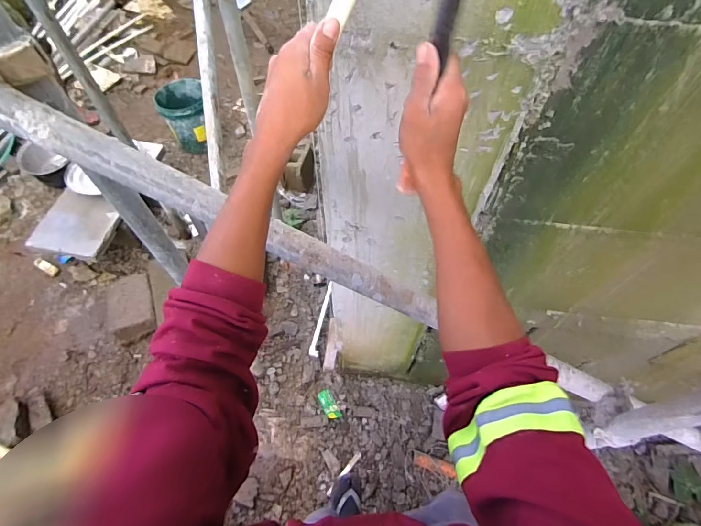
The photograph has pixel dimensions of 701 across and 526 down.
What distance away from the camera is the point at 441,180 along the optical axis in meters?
0.398

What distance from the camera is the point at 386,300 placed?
616 mm

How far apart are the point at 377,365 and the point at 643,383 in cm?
98.7

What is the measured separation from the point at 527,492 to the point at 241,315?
27.2 cm

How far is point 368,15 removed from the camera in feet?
1.524

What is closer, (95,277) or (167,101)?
(95,277)

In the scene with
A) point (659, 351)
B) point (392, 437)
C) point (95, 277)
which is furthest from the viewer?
point (95, 277)

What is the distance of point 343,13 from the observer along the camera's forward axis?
376 millimetres

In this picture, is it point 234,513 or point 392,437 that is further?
point 392,437

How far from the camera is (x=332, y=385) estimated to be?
68.94 inches

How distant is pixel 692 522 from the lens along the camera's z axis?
62.35 inches

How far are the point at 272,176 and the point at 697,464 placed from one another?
2316mm

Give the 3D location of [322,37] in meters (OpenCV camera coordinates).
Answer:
(-0.027, -0.218, 0.368)

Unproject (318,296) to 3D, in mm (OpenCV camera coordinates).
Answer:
(-163, 170, 1923)

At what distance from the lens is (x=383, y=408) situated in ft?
5.635

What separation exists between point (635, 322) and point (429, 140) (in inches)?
38.69

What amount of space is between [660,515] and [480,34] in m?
2.097

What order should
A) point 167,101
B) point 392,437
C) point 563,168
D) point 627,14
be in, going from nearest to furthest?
point 627,14 → point 563,168 → point 392,437 → point 167,101

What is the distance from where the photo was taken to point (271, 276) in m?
1.972

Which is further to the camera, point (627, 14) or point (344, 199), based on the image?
point (344, 199)

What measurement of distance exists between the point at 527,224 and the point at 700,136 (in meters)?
0.275

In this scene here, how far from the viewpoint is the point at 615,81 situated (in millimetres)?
496

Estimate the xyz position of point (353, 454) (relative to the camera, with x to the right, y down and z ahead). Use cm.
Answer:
(1.3, 80.6, 160.9)
